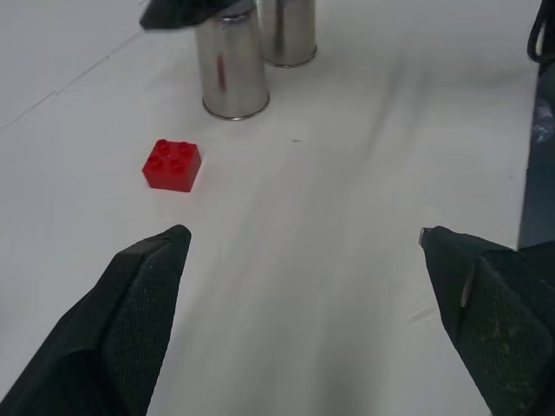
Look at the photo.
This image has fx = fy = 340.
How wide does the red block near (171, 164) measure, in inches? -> 1.5
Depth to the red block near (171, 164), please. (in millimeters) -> 241
